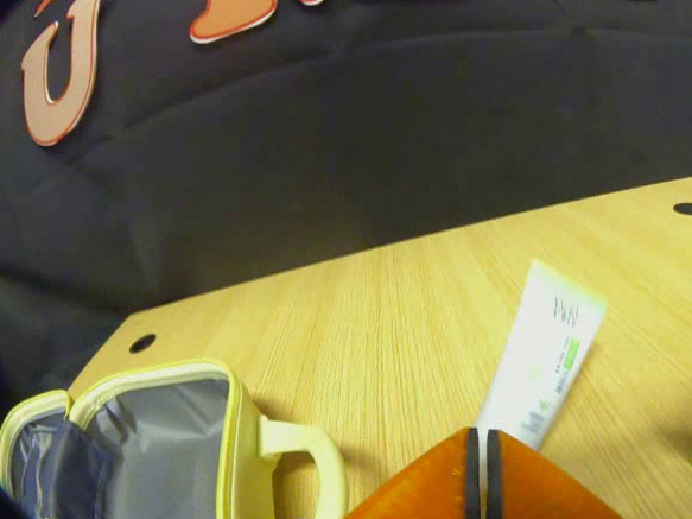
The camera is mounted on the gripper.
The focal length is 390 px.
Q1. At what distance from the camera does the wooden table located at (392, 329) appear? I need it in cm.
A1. 39.1 cm

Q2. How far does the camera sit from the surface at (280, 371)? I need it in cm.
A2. 38.9 cm

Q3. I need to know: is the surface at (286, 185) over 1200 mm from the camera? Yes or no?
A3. No

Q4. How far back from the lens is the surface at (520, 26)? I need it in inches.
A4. 16.4 in

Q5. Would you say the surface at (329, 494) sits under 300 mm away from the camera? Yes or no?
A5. Yes

